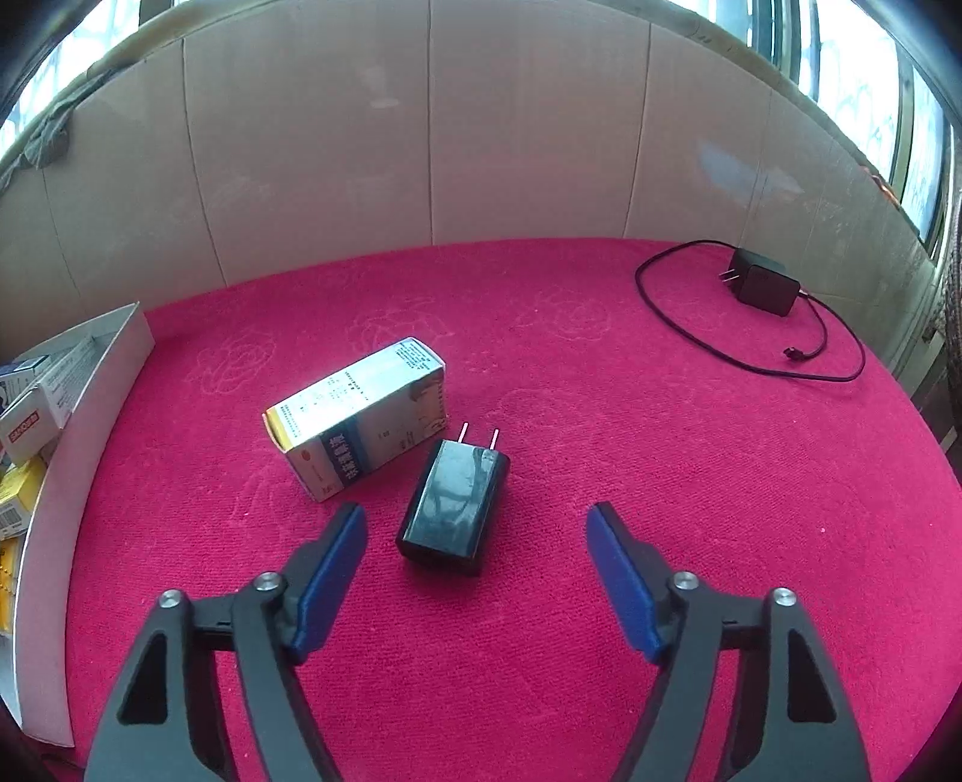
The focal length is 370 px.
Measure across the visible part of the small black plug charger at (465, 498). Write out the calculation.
Real size: about 2.8 cm
Edges: (417, 485), (495, 507)
Size in the image = sqrt((495 - 417)^2 + (507 - 485)^2) = 81 px
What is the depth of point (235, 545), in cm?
12.2
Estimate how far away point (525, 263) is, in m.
0.28
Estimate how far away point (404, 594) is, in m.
0.12
